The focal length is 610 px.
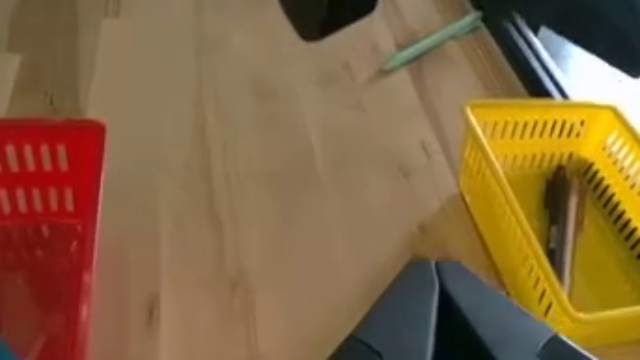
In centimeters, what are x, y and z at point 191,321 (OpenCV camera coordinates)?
(-6.0, 6.7, 29.1)

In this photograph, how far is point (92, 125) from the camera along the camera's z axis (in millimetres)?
288

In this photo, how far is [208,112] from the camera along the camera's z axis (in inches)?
15.72

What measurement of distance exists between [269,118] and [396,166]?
0.090 metres

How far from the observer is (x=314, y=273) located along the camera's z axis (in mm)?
320

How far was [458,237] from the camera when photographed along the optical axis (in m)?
0.351

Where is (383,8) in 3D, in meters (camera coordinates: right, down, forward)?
(0.057, -0.152, 0.532)

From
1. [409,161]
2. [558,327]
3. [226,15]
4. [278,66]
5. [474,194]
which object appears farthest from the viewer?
[226,15]

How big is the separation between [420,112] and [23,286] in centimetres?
26.9

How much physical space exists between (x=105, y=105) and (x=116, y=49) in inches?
2.43

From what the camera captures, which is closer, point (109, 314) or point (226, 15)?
point (109, 314)

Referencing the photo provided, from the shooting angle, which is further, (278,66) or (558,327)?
(278,66)

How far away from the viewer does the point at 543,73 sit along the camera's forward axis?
0.469 meters

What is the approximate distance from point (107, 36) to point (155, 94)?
7.3 cm

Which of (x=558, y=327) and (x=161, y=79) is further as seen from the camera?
(x=161, y=79)

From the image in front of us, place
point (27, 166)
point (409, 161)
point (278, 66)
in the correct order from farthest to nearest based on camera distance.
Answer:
point (278, 66)
point (409, 161)
point (27, 166)

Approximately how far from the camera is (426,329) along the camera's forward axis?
7.6cm

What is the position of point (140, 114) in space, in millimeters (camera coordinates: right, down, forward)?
(-110, -41, 390)

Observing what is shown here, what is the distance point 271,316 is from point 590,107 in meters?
0.235

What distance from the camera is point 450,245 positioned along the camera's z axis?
34.6cm

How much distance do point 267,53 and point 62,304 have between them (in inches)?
9.47

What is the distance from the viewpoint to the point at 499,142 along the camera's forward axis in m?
0.367

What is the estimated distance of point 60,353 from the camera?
0.270m
